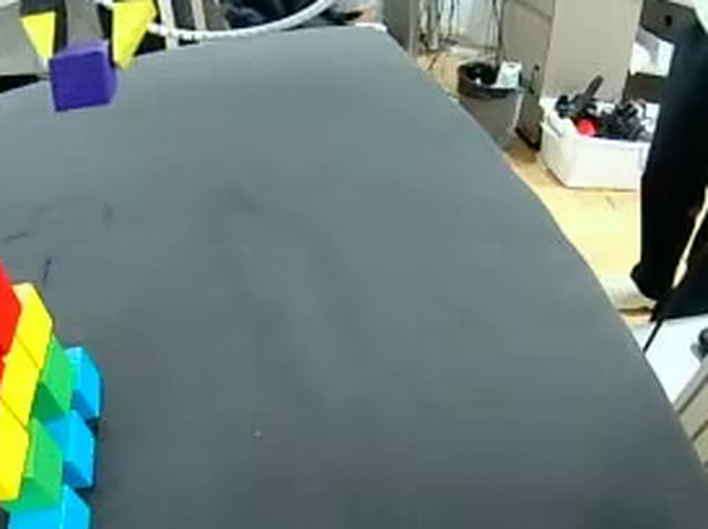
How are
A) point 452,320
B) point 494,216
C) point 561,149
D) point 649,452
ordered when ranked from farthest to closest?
point 561,149, point 494,216, point 452,320, point 649,452

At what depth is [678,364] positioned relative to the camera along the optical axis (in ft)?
2.846

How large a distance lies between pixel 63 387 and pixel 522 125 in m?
2.068

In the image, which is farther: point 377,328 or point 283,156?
point 283,156

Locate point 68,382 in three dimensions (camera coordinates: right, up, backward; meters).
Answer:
(-0.141, -0.054, -0.239)

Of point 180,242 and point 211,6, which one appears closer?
point 180,242

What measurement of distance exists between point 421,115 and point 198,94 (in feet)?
0.796

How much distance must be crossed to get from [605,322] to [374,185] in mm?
204

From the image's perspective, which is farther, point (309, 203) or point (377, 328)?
point (309, 203)

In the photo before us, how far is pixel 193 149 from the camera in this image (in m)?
0.482

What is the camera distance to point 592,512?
23.4 cm

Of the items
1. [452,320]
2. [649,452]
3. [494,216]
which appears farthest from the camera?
[494,216]

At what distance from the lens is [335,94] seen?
1.865 feet

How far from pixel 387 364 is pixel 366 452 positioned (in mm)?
57

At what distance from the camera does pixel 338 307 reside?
332 millimetres

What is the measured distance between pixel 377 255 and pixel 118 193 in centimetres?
22.9

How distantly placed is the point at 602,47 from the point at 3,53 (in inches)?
119.65

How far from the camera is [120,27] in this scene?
10.01 inches

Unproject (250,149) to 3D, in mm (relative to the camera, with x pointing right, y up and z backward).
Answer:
(-89, 105, -478)

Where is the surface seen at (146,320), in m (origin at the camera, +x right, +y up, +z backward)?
(-0.128, -0.032, -0.322)

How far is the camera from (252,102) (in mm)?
556

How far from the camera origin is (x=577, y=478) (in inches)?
9.76

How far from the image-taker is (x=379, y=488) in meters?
0.243
